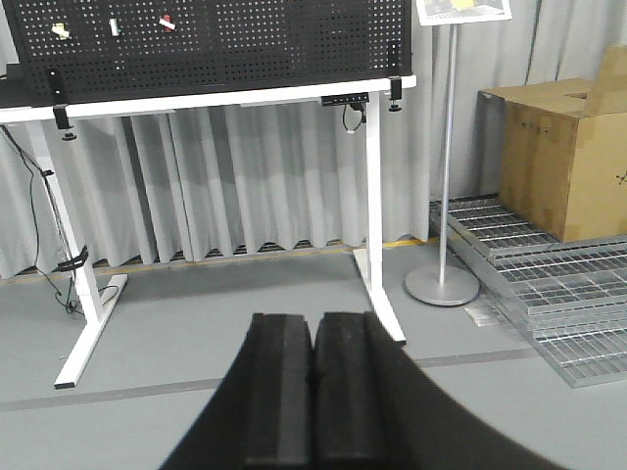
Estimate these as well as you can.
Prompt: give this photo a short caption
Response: a white-framed desk in a workspace

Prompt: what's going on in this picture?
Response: a dark gripper points toward a white-legged desk with a black perforated panel, with grey curtain-like panels behind it and a cardboard box on a wire rack to the right.

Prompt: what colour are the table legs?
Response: white

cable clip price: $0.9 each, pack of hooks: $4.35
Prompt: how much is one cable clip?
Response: $0.9

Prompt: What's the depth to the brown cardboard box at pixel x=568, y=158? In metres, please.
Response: 1.61 meters.

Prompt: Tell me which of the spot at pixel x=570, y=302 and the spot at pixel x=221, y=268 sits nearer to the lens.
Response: The spot at pixel x=570, y=302.

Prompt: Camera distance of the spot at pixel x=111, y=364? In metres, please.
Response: 1.59 meters.

